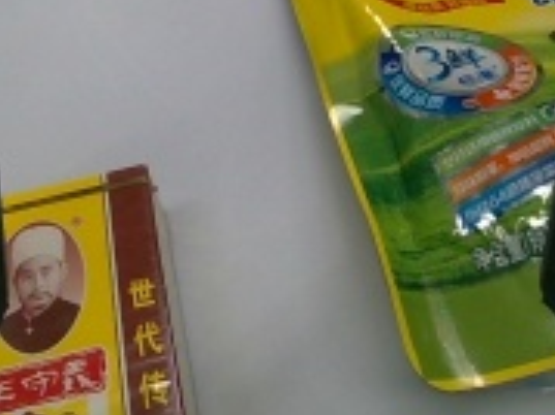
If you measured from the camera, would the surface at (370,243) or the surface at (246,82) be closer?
The surface at (370,243).
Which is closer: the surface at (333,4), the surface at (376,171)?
The surface at (376,171).
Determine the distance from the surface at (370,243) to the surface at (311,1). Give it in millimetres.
80 millimeters.
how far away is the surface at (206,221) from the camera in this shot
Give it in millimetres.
184 millimeters.
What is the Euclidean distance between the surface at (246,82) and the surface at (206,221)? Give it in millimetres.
51 millimeters.
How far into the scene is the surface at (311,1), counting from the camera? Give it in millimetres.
207 millimeters.
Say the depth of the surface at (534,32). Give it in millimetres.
188 millimeters.
